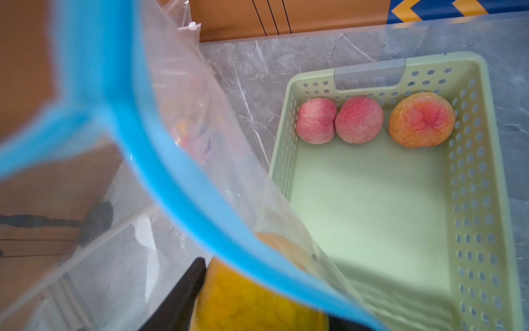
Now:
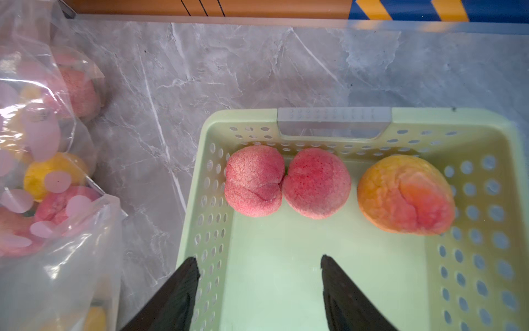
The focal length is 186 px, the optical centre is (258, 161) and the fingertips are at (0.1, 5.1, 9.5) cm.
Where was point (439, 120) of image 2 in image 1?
[436, 60]
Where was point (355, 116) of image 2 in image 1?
[382, 66]
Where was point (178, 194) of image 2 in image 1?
[259, 142]
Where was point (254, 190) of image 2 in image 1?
[317, 118]
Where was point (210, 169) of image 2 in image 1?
[291, 108]
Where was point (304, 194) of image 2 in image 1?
[350, 116]
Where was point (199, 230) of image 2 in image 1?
[281, 148]
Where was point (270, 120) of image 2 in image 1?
[330, 74]
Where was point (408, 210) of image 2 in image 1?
[418, 115]
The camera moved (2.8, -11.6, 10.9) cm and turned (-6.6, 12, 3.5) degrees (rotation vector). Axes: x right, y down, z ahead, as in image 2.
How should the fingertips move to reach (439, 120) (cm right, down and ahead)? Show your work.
Same point in image 1: (436, 60)
Lens distortion: small, but non-square pixels can throw off triangulation
Estimated depth ≈ 12.0 cm
Right of the camera = (x - centre x) · depth / focal length = (439 - 258) · 12.0 / 186 = 11.7 cm
Down from the camera = (y - centre y) · depth / focal length = (120 - 161) · 12.0 / 186 = -2.6 cm
Offset = (right, down, depth) - fingertips = (11.7, -2.6, 12.0) - (0.1, 5.1, 9.5) = (11.6, -7.7, 2.5) cm
Would the fingertips close on that exact spot? no
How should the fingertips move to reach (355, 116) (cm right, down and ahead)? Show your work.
Same point in image 1: (382, 66)
Lens distortion: small, but non-square pixels can throw off triangulation
Estimated depth ≈ 13.4 cm
Right of the camera ≈ 7.0 cm
Down from the camera ≈ -3.0 cm
Offset = (right, down, depth) - fingertips = (7.0, -3.0, 13.4) - (0.1, 5.1, 9.5) = (6.9, -8.1, 3.9) cm
Would the fingertips close on that exact spot? no
